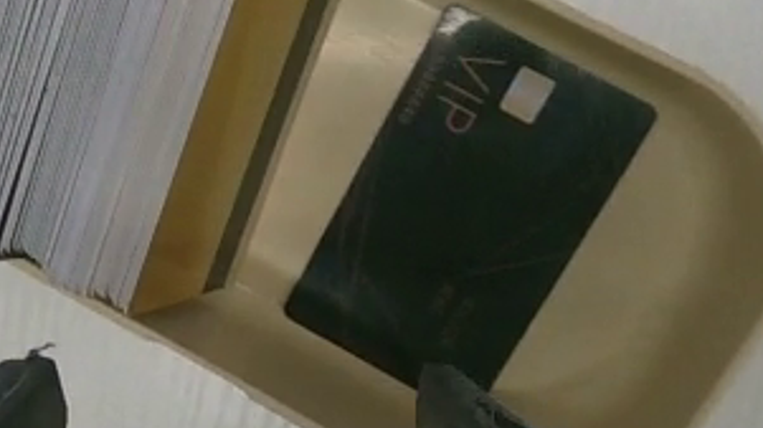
Side to side, the width of the black card is about 5.4 cm.
At its longest, the black card measures roughly 8.5 cm.
The beige tray sits 22.8 cm from the camera.
